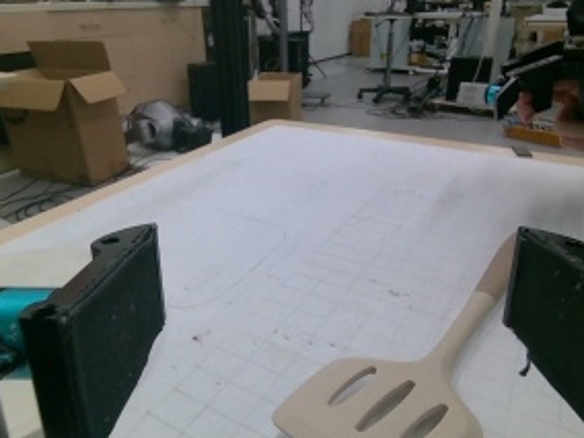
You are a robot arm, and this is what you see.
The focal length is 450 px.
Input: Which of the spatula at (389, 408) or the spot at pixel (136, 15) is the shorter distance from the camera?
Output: the spatula at (389, 408)
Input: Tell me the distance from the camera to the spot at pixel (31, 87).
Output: ~6.6 ft
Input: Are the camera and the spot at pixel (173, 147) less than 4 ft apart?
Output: no
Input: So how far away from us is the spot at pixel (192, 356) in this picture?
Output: ~0.9 ft
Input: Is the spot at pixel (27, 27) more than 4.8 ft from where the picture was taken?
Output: yes
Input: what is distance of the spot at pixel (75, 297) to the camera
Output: ~0.2 ft
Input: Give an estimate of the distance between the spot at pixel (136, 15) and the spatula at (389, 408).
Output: ~10.5 ft
